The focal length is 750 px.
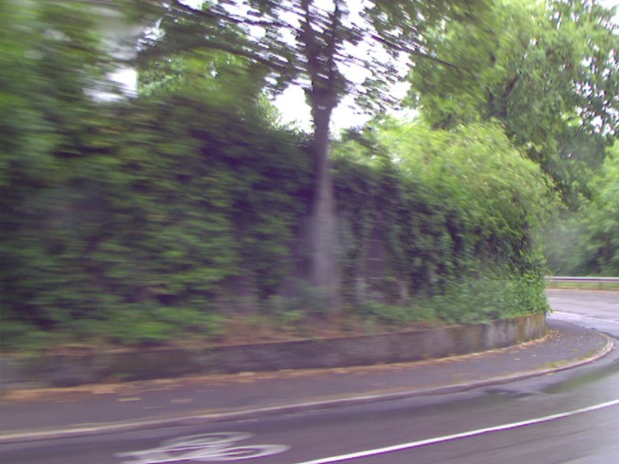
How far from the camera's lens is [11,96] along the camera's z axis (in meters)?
7.76

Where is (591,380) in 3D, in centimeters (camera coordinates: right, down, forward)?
(406, 205, 1062)

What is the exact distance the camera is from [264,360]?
1022 centimetres

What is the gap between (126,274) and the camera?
384 inches

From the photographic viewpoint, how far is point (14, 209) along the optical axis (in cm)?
873

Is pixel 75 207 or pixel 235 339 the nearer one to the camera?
pixel 75 207

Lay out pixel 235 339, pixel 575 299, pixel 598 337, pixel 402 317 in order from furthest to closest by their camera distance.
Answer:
pixel 575 299
pixel 598 337
pixel 402 317
pixel 235 339

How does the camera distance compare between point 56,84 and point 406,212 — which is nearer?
point 56,84

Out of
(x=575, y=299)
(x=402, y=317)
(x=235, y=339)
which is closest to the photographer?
(x=235, y=339)

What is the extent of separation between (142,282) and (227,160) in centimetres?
215

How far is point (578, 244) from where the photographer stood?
48700mm

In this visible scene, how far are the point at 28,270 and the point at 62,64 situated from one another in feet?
7.98

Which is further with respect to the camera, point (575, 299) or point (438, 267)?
point (575, 299)

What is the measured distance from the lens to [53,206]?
916 centimetres

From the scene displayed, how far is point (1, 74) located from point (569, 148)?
60.5ft

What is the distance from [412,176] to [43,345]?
7459 mm

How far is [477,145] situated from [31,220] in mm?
10030

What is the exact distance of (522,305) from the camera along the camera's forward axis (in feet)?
56.5

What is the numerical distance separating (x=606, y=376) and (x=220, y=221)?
6.06 m

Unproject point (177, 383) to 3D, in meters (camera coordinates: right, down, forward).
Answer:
(-1.58, 1.75, 8.98)

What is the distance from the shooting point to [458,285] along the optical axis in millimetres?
14593

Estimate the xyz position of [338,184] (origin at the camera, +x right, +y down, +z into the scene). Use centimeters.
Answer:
(49, -74, 1233)

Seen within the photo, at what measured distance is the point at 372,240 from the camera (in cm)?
1300
